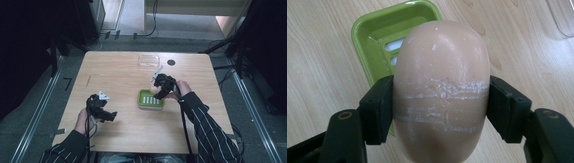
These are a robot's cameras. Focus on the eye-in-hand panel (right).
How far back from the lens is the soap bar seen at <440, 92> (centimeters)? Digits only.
7.7
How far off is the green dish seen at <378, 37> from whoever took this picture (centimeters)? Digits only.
16.9
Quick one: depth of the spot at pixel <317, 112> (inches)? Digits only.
6.5
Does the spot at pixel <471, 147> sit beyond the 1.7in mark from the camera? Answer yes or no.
Yes.
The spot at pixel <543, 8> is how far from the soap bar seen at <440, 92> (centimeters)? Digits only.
23.1
